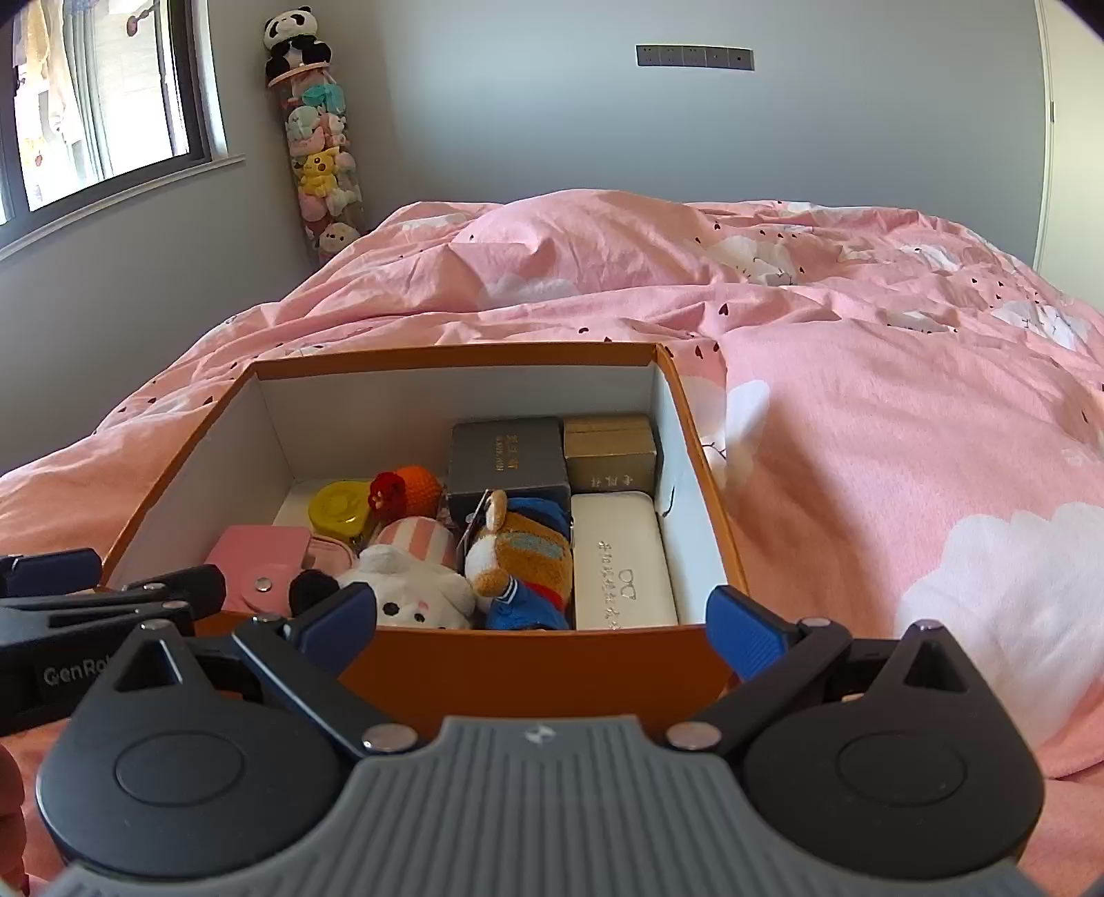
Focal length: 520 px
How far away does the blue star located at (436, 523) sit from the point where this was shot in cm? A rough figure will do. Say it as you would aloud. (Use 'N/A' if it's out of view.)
N/A
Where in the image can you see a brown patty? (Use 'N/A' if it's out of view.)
N/A
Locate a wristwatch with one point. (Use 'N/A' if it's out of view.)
N/A
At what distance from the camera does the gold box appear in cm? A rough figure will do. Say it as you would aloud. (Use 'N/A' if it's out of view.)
thirty-three centimetres
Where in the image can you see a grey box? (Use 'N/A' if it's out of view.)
(507, 455)
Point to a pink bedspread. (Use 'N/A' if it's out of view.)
(861, 427)
